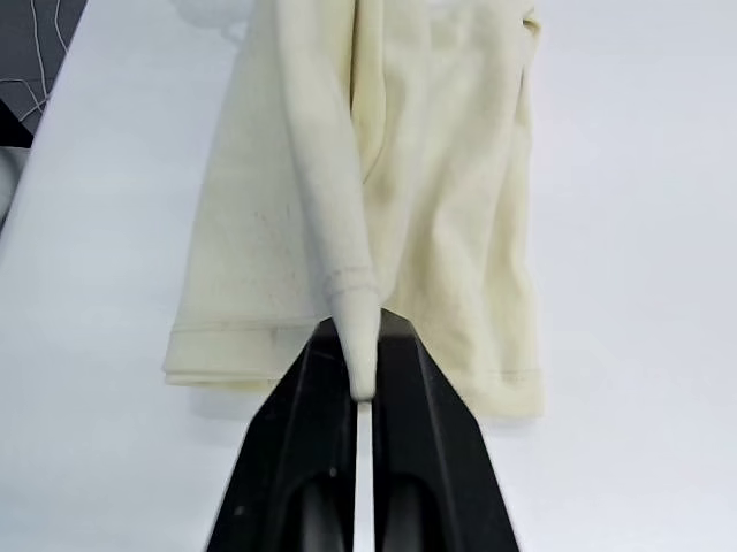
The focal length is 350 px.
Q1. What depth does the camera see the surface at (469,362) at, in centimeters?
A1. 14.7 centimeters.

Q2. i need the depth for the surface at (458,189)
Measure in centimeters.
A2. 15.9 centimeters.

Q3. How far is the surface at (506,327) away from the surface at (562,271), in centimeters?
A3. 4.4 centimeters.

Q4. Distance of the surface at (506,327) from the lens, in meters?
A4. 0.156 meters.

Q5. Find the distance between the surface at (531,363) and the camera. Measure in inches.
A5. 6.2 inches.

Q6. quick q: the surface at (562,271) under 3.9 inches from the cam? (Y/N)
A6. N.

